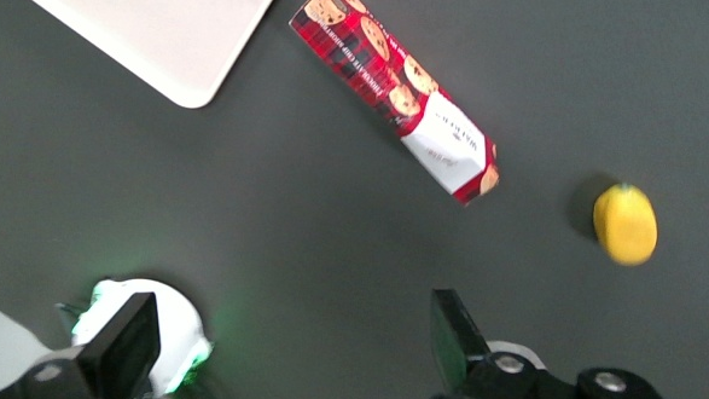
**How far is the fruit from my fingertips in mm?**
427

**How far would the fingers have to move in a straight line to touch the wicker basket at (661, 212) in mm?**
not in the image

